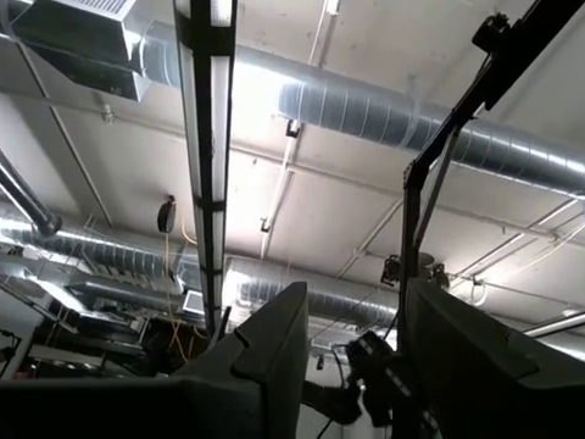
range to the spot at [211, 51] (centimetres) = 146
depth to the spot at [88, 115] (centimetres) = 320
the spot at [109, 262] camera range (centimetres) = 467
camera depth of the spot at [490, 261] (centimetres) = 380
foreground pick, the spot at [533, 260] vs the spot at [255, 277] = spot at [533, 260]
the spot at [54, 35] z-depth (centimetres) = 196
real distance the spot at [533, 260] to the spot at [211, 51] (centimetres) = 356
